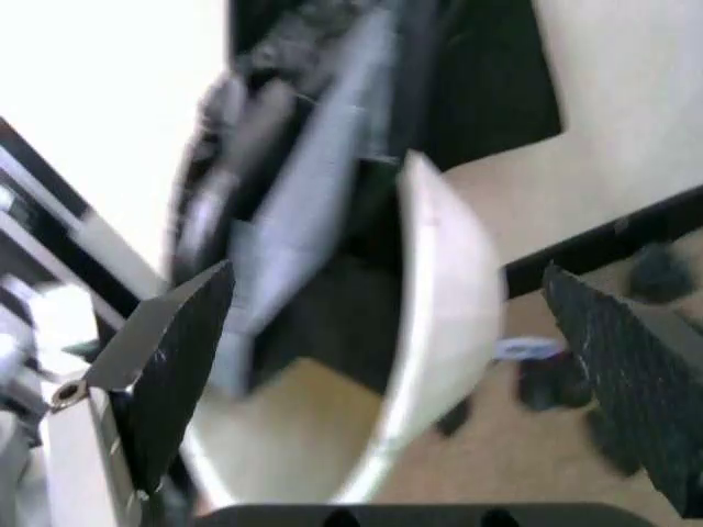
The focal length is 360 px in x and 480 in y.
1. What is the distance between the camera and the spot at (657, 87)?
14.7 inches
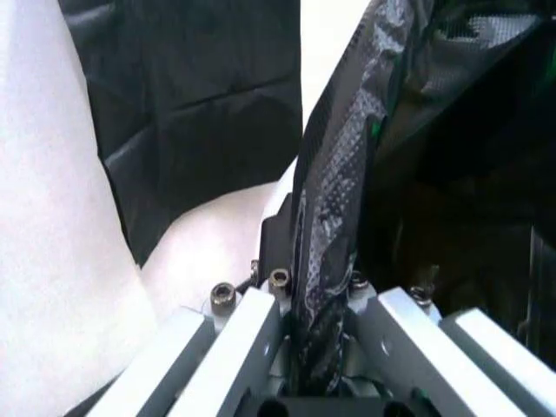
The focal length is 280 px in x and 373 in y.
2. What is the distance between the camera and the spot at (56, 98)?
11.3 inches
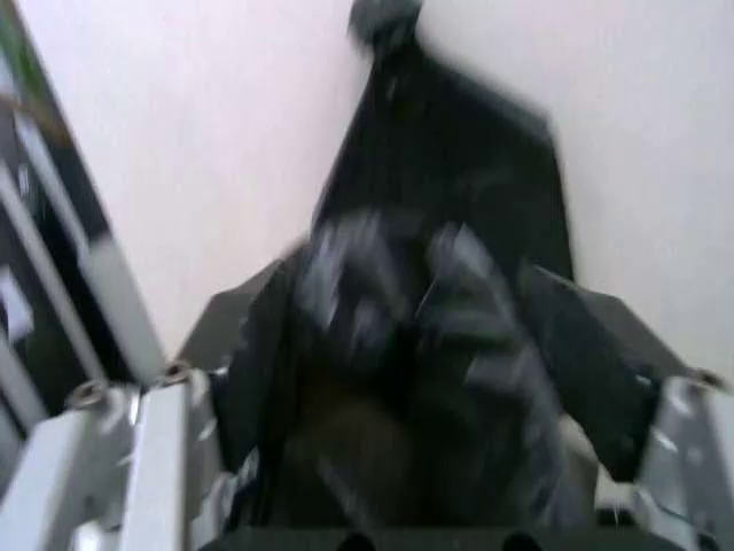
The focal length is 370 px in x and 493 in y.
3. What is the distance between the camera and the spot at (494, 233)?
16.3 inches
